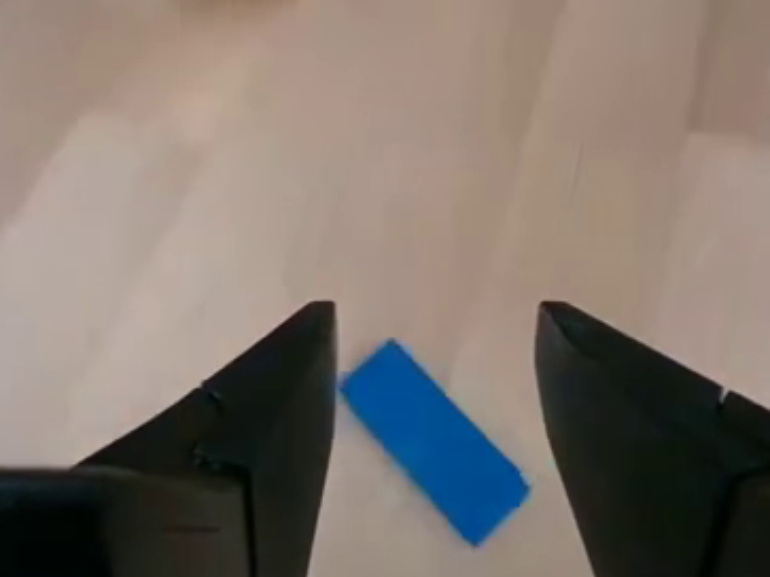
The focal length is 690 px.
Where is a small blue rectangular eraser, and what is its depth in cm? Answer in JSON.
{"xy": [433, 440], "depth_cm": 16.9}
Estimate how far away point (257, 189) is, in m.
0.212
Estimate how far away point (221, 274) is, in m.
0.198
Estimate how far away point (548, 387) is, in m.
0.087
